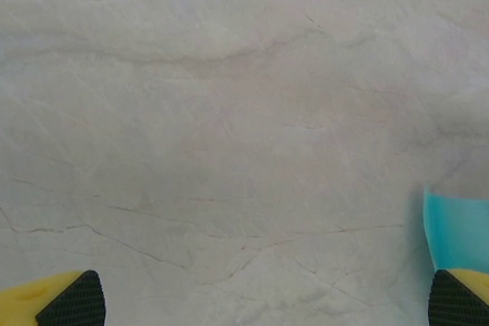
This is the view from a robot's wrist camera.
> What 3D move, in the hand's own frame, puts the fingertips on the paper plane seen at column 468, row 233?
14.1 centimeters right, 12.2 centimeters down, 16.6 centimeters forward
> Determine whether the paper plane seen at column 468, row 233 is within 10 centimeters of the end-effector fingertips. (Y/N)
N
